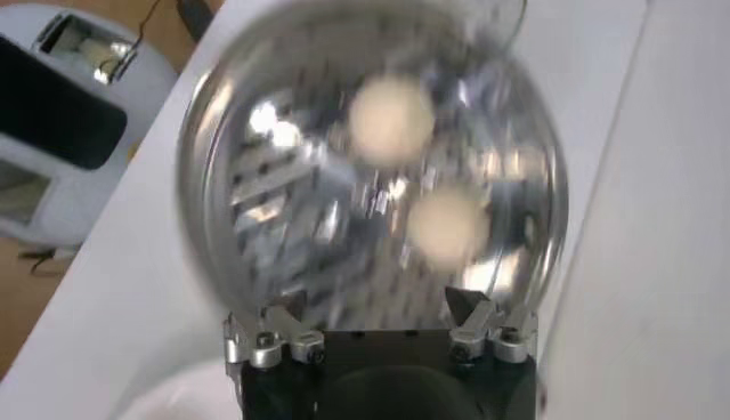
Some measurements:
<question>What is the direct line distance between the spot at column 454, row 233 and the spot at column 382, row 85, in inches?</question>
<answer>5.7</answer>
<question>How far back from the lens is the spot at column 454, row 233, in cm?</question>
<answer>33.3</answer>
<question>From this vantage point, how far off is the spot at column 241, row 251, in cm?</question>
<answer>30.6</answer>
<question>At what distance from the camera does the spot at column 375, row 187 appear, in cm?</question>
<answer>33.6</answer>
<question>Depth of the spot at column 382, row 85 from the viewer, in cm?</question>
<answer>33.2</answer>
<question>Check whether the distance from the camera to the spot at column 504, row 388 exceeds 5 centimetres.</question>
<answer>yes</answer>
